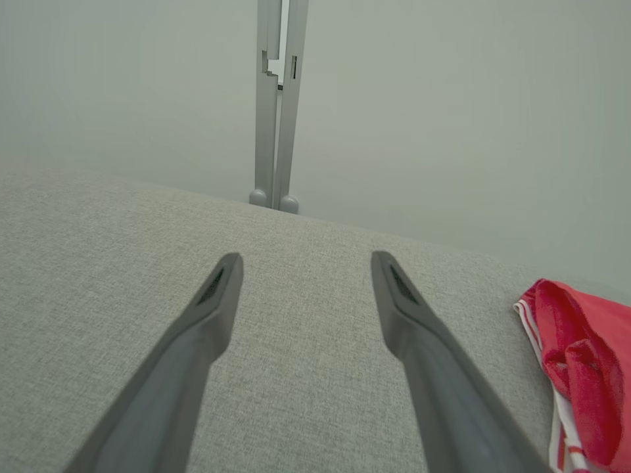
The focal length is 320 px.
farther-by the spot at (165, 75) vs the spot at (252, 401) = 412 millimeters
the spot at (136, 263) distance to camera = 263 millimeters
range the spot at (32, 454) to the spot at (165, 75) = 632 millimeters
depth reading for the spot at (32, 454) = 146 millimeters
